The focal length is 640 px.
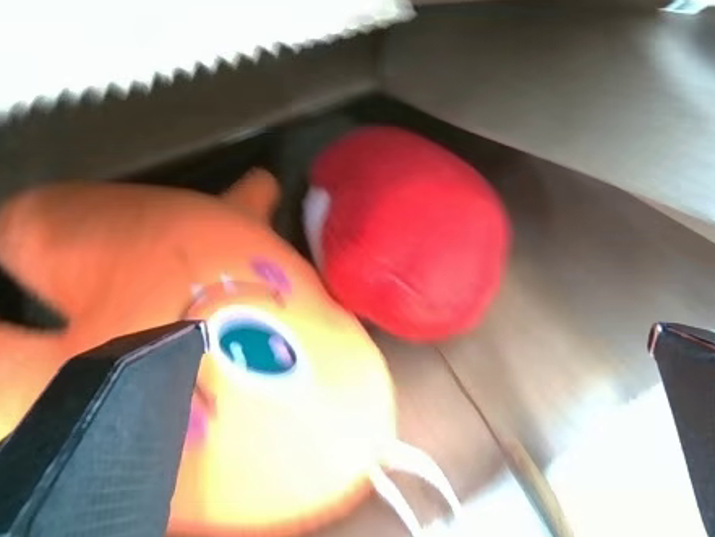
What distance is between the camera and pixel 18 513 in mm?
57

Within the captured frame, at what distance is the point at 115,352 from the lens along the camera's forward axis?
0.083 meters

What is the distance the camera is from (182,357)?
0.096m

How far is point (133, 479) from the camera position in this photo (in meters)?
0.077

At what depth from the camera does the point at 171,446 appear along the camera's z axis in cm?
9.0

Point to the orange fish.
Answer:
[256, 391]

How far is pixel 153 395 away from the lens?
0.270ft

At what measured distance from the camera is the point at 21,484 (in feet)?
0.199
